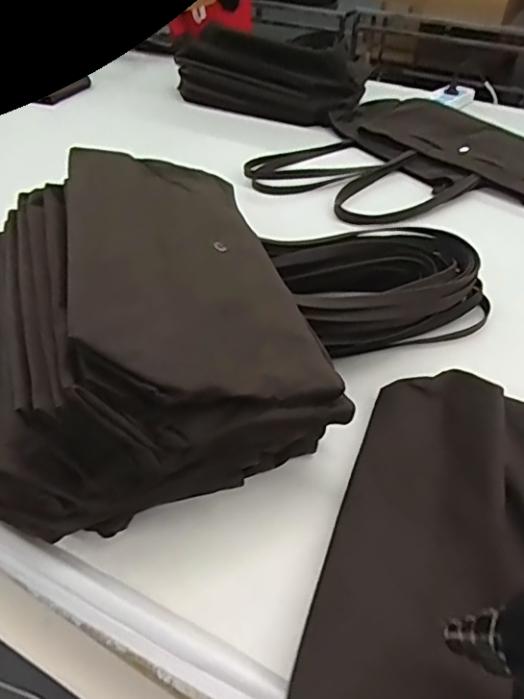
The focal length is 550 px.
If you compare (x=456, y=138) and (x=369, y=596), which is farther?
(x=456, y=138)

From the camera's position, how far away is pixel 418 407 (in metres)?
0.540

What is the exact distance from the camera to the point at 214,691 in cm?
37.8

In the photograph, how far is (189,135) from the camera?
3.742 feet

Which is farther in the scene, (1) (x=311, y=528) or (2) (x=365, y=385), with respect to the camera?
(2) (x=365, y=385)

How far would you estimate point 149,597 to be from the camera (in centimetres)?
42.5

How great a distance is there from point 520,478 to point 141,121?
3.434 feet

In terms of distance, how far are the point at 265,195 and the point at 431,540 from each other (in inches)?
25.38

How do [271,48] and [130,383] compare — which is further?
[271,48]

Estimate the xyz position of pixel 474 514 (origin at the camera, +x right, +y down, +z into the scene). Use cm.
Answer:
(17.0, 13.2, 43.8)

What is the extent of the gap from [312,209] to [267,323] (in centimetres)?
45.6

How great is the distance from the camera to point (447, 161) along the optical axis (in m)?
0.975

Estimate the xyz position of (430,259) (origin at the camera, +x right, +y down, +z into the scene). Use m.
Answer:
(0.206, -0.110, 0.670)

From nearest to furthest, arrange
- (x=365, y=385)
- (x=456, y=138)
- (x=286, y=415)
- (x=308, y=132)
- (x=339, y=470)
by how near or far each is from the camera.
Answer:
(x=286, y=415), (x=339, y=470), (x=365, y=385), (x=456, y=138), (x=308, y=132)

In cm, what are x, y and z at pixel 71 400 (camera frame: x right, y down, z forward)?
(-13.9, 3.7, 39.9)

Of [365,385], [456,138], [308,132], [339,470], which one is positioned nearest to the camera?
[339,470]

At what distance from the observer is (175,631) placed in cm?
40.2

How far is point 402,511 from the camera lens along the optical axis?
17.78 inches

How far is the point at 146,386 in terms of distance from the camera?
0.395 meters

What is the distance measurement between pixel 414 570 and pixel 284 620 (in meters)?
0.104

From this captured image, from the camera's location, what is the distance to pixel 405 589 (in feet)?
1.304

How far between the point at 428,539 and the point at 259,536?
13.6 cm

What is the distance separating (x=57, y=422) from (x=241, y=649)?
8.30 inches
